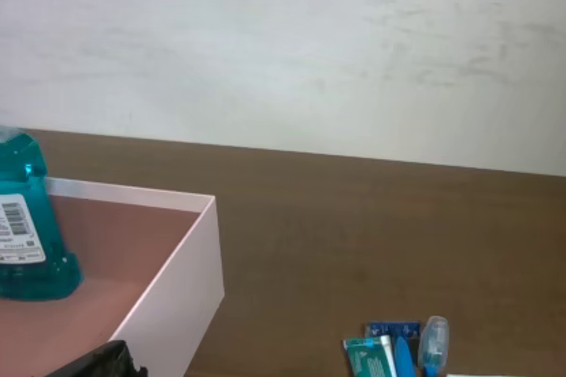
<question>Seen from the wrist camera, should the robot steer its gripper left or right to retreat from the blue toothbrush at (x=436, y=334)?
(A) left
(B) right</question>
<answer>A</answer>
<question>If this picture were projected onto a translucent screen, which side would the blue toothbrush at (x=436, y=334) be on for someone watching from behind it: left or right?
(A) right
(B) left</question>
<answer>B</answer>
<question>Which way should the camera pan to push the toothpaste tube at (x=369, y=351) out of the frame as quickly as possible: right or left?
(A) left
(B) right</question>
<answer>A</answer>
